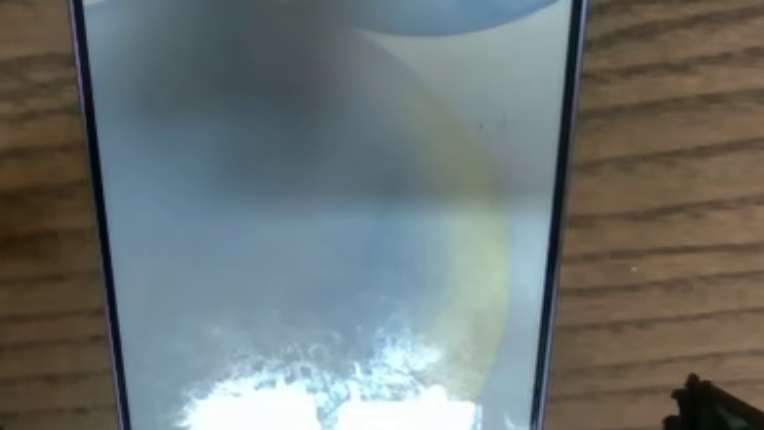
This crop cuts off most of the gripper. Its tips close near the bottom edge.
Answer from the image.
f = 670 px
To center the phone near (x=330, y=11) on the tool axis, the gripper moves 0.3 centimeters right and 5.1 centimeters up.
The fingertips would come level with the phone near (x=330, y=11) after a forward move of 3.2 centimeters.
